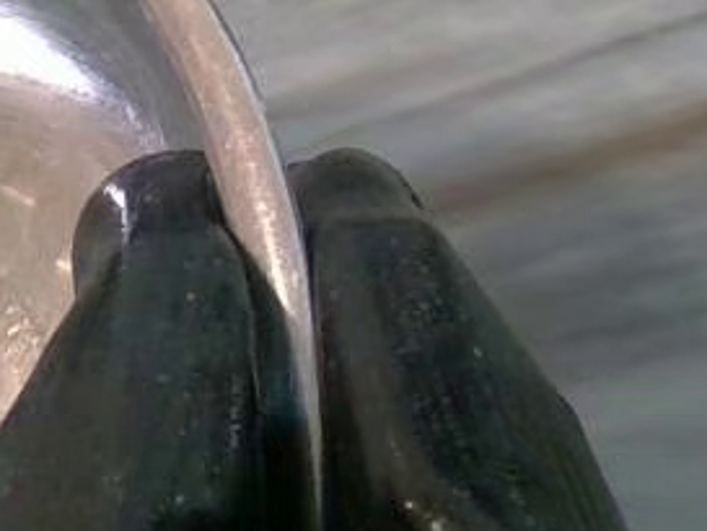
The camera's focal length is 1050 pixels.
Distance of the spot at (674, 304) relative to the spot at (591, 252) in cm? Digits only.
=> 1.3
Distance, the spot at (656, 366) to the spot at (664, 110) in cm? Digits only.
=> 3.9
How far is the spot at (656, 366) from where the picture was taken in cm? Digits only.
=> 12.6
What is the depth value of the spot at (664, 110) in cm? Digits only.
=> 14.7
Tell me the distance from the viewpoint to the spot at (591, 252). (in cm) Digits only.
=> 13.8
Using depth, how far is the spot at (413, 84) from the spot at (358, 9) in cm? Digits only.
=> 2.5
Looking at this photo, what's the depth of the spot at (413, 84) in cm? Digits only.
=> 16.6
